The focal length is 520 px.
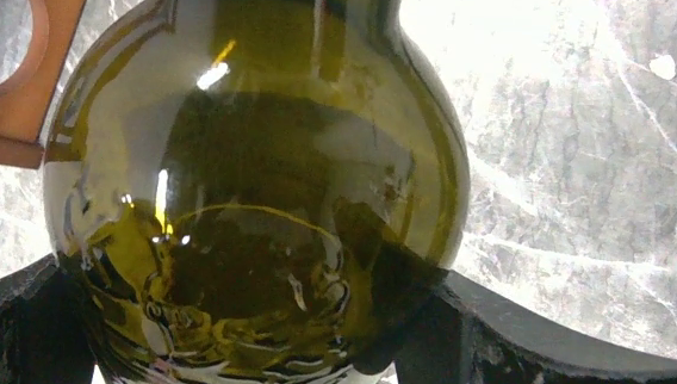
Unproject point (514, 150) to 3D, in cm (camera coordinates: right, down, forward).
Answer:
(7.9, -1.9, 24.7)

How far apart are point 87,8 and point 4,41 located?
7.2 cm

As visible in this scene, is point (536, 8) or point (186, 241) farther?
point (536, 8)

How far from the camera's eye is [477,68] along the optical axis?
253 mm

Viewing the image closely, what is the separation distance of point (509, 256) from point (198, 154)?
0.194 metres

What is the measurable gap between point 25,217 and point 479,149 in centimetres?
27.6

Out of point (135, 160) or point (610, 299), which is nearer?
point (135, 160)

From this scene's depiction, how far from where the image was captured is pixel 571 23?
245mm

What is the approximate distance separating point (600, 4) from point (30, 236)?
0.339 meters

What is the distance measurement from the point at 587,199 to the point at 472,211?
4.7 cm

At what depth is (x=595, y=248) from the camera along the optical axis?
237 millimetres

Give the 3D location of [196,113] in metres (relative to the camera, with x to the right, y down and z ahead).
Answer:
(-0.023, -0.013, 0.081)

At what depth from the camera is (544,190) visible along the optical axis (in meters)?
0.243

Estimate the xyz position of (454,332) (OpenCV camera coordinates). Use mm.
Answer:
(20, 25, 94)

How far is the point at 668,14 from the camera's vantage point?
237 mm

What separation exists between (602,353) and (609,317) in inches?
7.20

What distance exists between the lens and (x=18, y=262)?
12.13 inches

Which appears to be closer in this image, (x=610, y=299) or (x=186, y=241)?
(x=186, y=241)

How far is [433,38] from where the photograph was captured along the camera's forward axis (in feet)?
0.848

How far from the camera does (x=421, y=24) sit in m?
0.260

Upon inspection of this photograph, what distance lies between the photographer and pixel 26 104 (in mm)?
293
